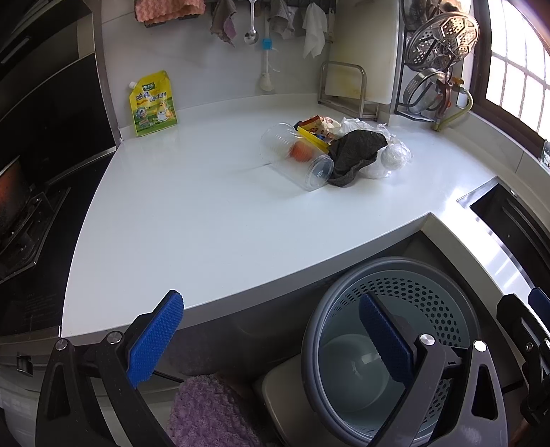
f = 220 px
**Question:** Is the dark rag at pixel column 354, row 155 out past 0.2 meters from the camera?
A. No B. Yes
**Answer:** B

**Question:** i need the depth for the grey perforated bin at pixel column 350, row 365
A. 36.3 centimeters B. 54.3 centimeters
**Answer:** A

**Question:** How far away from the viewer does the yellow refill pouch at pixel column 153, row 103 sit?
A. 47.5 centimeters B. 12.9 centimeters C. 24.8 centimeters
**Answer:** A

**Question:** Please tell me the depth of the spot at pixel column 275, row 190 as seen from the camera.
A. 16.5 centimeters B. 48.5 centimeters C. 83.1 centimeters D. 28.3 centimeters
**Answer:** D

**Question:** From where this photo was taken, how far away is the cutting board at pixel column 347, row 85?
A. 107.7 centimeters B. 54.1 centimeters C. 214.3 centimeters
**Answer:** B

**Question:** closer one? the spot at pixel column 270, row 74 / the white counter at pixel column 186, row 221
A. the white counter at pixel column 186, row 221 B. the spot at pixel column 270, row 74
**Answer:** A

